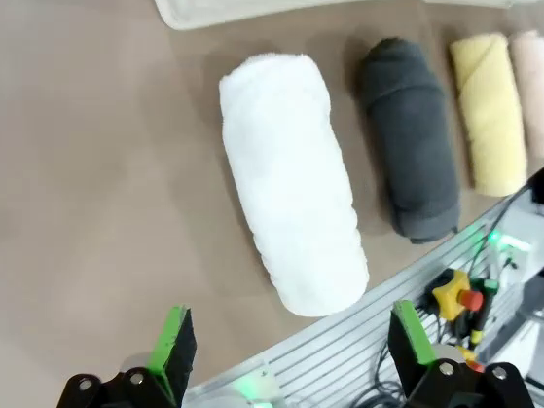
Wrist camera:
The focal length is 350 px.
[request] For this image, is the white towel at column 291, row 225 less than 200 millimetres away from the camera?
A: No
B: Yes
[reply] A
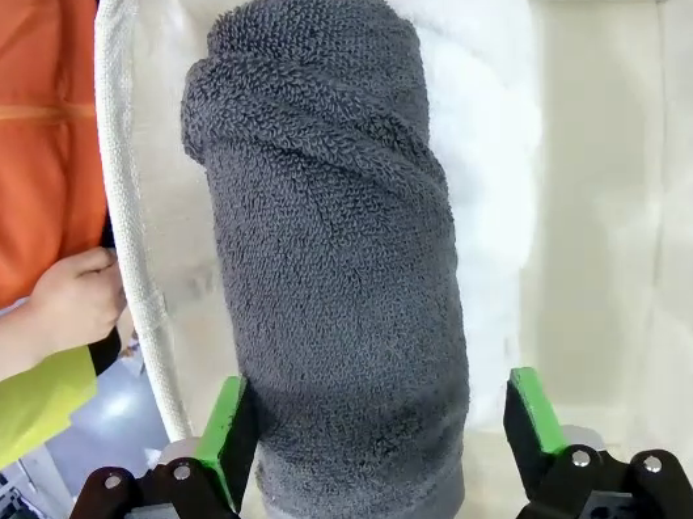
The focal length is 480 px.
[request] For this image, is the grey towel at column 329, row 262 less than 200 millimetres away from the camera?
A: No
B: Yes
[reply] B
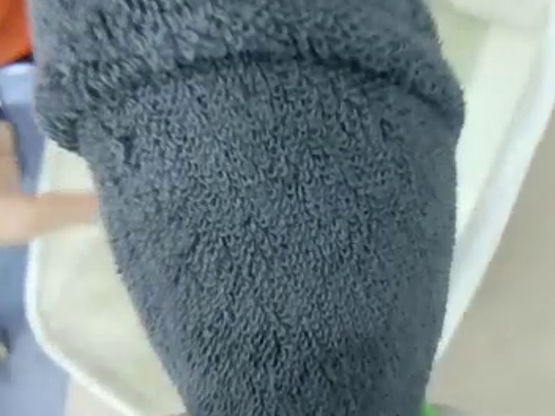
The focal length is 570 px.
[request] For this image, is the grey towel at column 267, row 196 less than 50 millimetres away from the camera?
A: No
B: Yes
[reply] A
